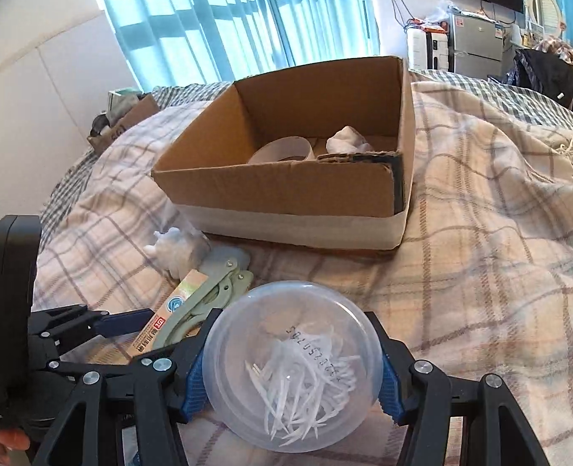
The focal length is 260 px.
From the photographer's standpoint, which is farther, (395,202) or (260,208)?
(260,208)

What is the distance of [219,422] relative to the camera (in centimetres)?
12.9

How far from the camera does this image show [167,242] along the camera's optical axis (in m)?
0.256

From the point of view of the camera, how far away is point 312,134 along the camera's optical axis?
0.335m

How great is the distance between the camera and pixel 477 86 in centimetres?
33.8

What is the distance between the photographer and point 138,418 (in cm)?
4.4

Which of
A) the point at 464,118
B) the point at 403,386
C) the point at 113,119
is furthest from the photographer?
the point at 113,119

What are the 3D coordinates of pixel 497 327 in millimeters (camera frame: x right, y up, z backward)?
(122, -52, -105)

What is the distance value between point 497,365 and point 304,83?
324 mm

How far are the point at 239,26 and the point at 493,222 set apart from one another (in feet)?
6.471

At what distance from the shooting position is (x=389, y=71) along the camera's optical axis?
0.742 ft

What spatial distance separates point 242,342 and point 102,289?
0.729 ft

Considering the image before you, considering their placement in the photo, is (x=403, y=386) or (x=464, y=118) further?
(x=464, y=118)

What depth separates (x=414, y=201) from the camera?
204mm

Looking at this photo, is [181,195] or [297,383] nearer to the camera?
[297,383]

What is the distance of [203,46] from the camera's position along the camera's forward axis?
114.8 cm

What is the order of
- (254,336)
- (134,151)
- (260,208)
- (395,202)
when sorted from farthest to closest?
1. (134,151)
2. (260,208)
3. (395,202)
4. (254,336)

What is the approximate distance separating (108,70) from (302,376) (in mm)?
1113

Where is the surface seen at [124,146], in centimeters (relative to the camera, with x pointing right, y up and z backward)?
(-33.4, 18.3, -43.6)

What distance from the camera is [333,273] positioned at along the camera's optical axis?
0.692 ft

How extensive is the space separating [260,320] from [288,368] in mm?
20

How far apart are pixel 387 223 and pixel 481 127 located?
217 millimetres

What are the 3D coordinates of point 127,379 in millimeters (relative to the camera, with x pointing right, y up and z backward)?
(-51, -46, -61)
